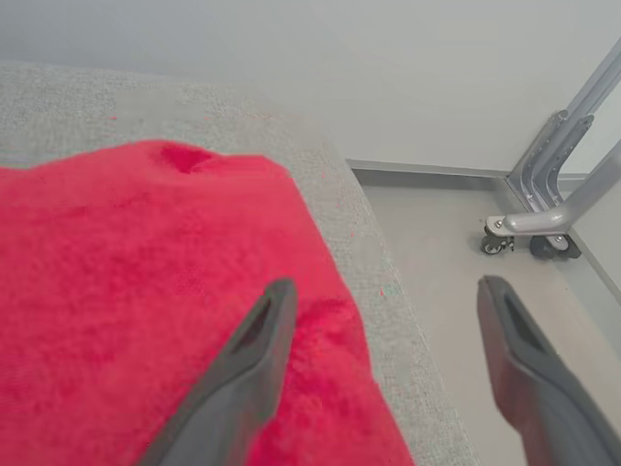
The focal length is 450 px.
1. Work out how far the spot at pixel column 245, row 107 is from the spot at pixel column 478, row 72.
a) 18.0 in
b) 37.9 in
c) 79.8 in
a) 18.0 in
2. Report the depth value at the spot at pixel column 55, row 41.
a) 31.4 in
b) 21.5 in
c) 14.7 in
b) 21.5 in
3. Need depth of the spot at pixel column 245, row 107 from the camera.
a) 12.5 in
b) 6.9 in
c) 22.7 in
a) 12.5 in
4. Is the spot at pixel column 411, row 100 less than 10 in away from where the picture was taken?
a) Yes
b) No
b) No
5. What's the distance to the spot at pixel column 478, row 72 from the camera position?
a) 49.8 in
b) 12.8 in
c) 25.3 in
c) 25.3 in
